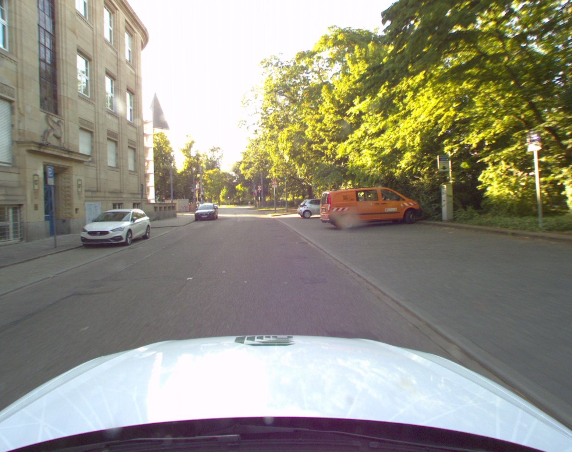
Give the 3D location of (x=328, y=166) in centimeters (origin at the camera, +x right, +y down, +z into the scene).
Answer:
(305, -442, 2683)

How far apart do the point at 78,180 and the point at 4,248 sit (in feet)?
20.8

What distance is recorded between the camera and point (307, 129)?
29816 mm

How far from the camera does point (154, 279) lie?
288 inches

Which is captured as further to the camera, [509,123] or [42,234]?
[42,234]

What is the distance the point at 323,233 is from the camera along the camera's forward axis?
16125mm

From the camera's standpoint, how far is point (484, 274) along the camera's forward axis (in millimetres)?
6853

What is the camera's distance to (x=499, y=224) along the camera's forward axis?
44.3 ft

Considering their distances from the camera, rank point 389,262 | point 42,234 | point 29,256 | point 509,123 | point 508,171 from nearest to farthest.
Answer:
point 389,262 → point 29,256 → point 509,123 → point 42,234 → point 508,171

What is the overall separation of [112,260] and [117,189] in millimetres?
14892

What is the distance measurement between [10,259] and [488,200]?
1714 cm

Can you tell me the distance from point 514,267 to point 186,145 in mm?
74165

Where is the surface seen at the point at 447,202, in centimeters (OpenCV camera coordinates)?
(711, -110, 1651)

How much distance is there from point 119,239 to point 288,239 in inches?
259

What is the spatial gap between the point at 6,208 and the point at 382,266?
13854 mm

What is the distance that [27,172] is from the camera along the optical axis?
13803 mm

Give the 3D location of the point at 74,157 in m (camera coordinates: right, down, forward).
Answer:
(-10.64, -3.38, 16.89)

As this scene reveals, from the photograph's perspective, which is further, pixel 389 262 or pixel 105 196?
pixel 105 196

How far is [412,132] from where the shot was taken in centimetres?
1618

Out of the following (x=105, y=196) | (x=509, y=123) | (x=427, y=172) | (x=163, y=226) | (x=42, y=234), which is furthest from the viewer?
(x=163, y=226)

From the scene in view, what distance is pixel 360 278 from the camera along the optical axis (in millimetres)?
7183

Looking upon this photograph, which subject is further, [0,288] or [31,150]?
[31,150]

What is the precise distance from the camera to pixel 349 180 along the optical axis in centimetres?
2765
